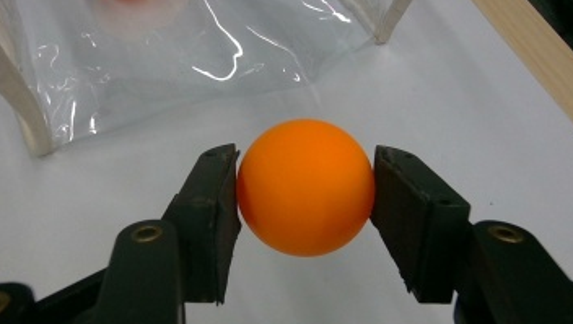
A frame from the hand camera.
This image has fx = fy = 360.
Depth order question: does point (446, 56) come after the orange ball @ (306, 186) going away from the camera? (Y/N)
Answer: Y
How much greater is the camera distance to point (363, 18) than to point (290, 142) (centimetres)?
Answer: 18.4
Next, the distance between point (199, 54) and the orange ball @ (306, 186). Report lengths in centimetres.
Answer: 17.8
